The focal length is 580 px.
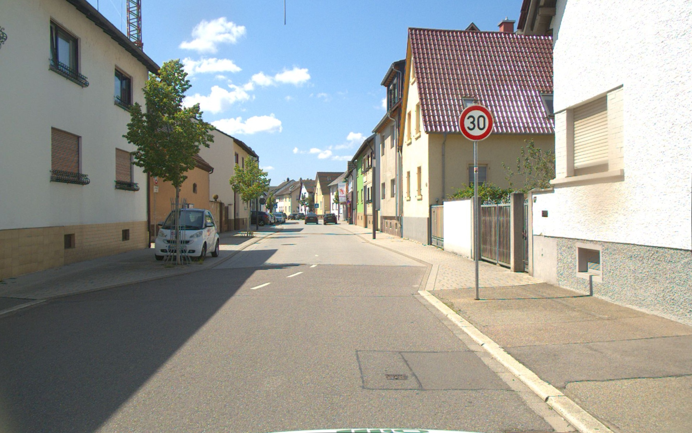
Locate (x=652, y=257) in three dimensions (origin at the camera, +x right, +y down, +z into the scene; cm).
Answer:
(421, 59, 813)

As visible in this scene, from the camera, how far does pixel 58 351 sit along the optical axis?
6556mm

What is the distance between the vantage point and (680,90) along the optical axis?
24.4 ft

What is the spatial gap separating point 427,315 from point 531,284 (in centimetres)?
370

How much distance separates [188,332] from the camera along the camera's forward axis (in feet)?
24.2

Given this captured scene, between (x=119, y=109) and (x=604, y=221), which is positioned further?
(x=119, y=109)

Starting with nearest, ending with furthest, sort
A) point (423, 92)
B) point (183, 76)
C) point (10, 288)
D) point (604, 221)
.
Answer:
point (604, 221)
point (10, 288)
point (183, 76)
point (423, 92)

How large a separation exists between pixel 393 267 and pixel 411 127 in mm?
16193

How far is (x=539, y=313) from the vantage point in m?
8.48

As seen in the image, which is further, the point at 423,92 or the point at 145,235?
the point at 423,92

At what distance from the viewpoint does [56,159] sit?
15.7 m

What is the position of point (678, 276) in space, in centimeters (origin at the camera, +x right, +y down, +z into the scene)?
(425, 79, 756)

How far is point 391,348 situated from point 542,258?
661 centimetres

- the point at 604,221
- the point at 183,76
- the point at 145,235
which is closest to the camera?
the point at 604,221

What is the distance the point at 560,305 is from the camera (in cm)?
909

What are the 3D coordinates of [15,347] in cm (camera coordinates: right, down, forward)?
(-400, 152, 692)

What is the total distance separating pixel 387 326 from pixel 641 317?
3.42 metres

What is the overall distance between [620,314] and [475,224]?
31.5 feet

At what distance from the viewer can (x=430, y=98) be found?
26.9 meters

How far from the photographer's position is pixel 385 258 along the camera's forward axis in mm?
18207

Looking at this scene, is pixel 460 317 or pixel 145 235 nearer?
pixel 460 317

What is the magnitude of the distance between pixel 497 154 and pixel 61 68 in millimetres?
18012

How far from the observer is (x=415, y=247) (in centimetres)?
2337
